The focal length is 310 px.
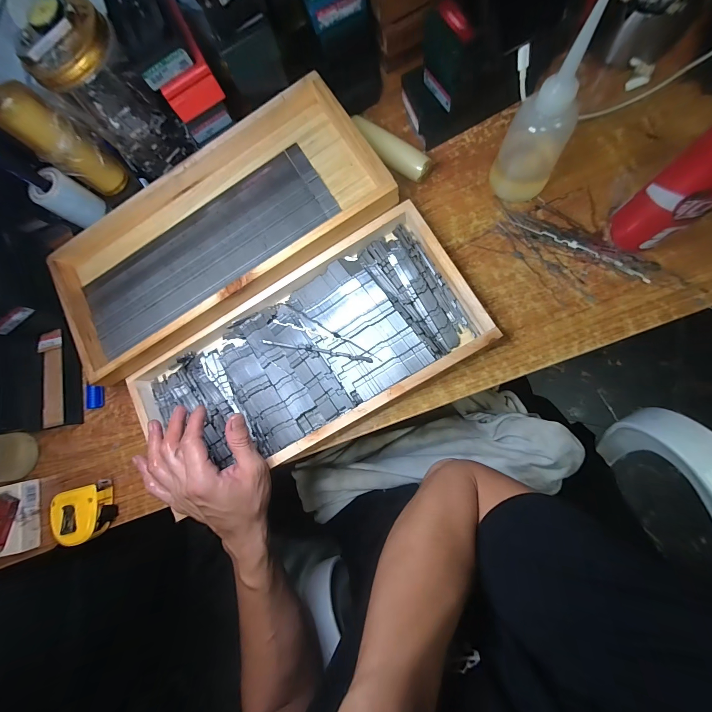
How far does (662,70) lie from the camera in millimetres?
364

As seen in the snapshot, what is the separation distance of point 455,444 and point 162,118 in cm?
64.0

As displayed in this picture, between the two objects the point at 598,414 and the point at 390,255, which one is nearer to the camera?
the point at 390,255

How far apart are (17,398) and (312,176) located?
0.506m

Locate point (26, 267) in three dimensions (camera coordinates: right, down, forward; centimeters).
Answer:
(-48.9, -13.1, 45.3)

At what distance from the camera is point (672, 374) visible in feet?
3.178

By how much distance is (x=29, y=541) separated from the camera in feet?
1.360

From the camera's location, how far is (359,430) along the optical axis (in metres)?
0.369

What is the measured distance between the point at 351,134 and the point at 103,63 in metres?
0.269

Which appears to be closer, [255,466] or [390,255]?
[255,466]

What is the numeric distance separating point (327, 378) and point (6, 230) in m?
0.512

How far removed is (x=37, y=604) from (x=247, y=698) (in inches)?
20.61

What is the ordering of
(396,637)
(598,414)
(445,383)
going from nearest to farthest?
(396,637), (445,383), (598,414)

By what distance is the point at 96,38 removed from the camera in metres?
0.317

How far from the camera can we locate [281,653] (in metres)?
0.346

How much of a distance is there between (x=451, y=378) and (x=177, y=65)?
0.459 m

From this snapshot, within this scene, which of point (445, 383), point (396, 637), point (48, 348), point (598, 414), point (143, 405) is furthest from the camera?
point (598, 414)

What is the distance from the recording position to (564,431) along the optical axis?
41.9 cm

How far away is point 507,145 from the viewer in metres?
0.326

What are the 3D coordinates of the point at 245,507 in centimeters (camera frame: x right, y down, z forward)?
(-11.5, 15.8, 31.8)

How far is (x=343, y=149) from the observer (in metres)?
0.392

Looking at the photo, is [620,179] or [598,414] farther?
[598,414]

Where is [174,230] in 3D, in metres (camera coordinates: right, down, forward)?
(-0.253, -0.176, 0.427)
